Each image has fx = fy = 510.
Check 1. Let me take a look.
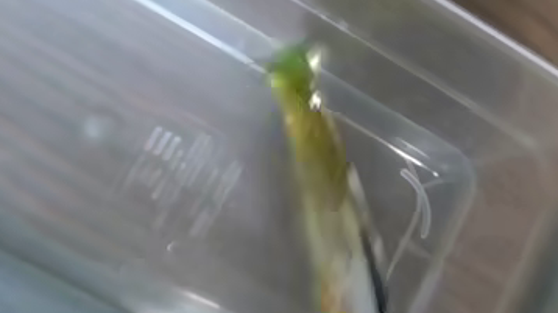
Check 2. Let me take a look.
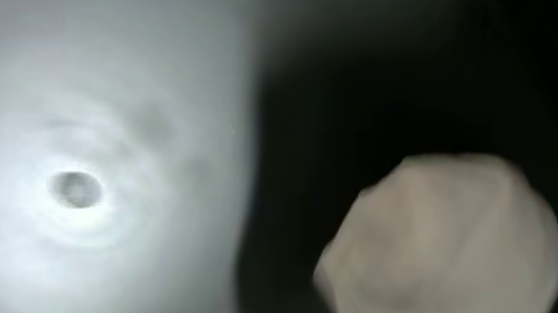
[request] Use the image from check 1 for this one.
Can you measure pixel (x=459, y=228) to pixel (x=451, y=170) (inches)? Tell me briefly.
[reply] ~1.0 inches
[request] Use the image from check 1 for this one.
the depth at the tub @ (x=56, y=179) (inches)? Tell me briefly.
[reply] Depth: 8.4 inches.
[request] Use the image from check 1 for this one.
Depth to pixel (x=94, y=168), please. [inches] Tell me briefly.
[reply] Its depth is about 8.5 inches.
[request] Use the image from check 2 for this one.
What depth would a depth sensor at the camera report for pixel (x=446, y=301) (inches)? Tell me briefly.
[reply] I'd say 3.6 inches.
